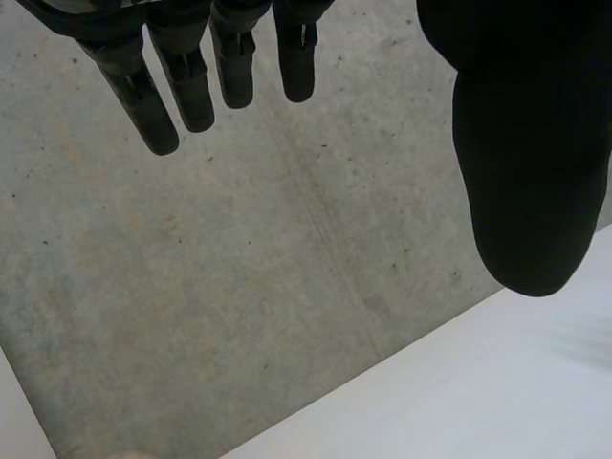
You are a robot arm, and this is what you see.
The depth of the point at (334, 349) is 0.71m.
The depth of the point at (84, 295) is 0.64m.
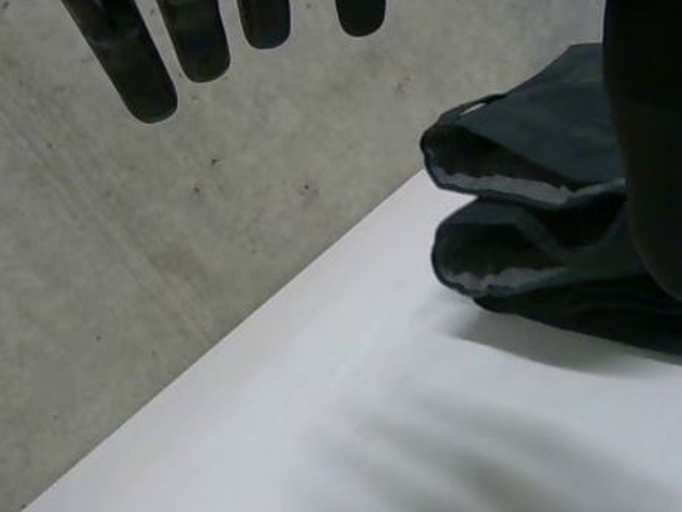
The depth of the point at (557, 414) is 0.25m.
The depth of the point at (375, 58) is 0.78m.
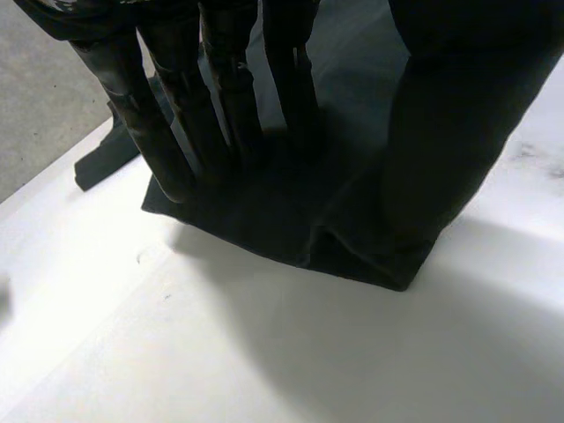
The depth of the point at (417, 278) is 0.12m.
The depth of the point at (349, 404) is 0.10m.
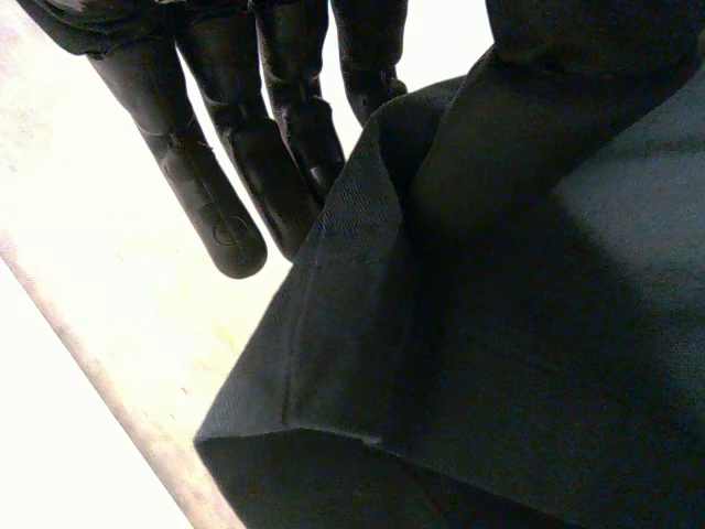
The depth of the point at (31, 72) is 0.91m.
The depth of the point at (125, 280) is 0.83m.
